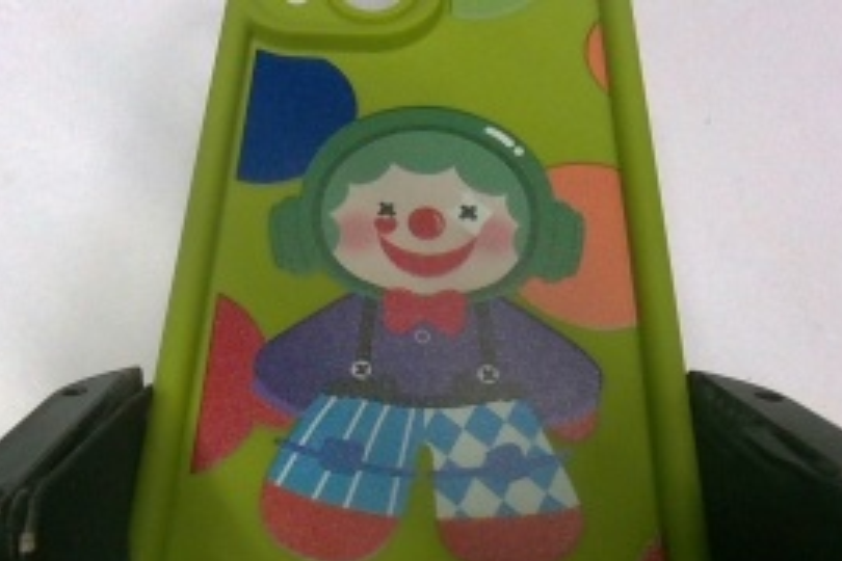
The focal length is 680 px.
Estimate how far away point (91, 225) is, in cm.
15.5
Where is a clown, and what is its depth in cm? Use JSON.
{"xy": [419, 366], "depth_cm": 8.6}
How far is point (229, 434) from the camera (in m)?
0.086
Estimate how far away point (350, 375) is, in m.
0.086
